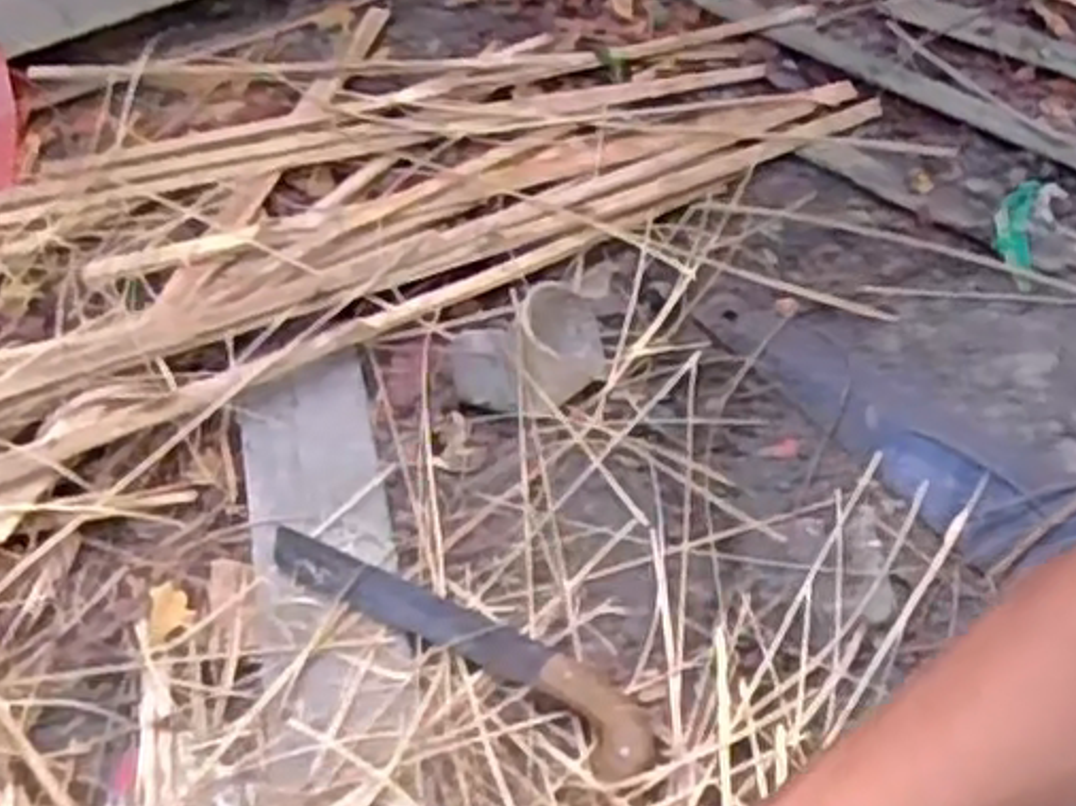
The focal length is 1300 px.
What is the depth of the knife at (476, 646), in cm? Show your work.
Opposite edges: (279, 527), (653, 766)
Actual span across the line of sight ~ 28.7 cm
Apparent span = sqrt((653 - 279)**2 + (766 - 527)**2) = 444 px
Depth = focal length * actual span / apparent span = 1300 * 28.7 / 444 = 84.0 cm
